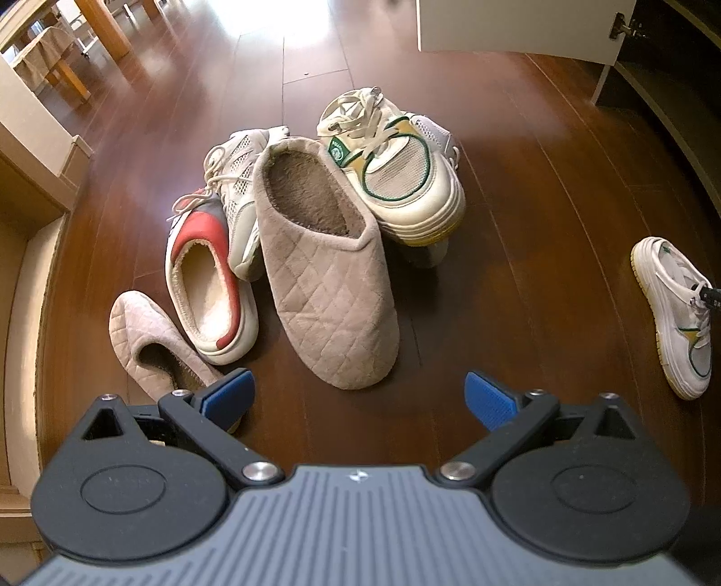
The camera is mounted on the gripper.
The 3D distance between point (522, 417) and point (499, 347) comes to 13.0 inches.
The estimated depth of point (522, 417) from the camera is 3.2 inches.
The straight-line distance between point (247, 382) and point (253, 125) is 23.6 inches.
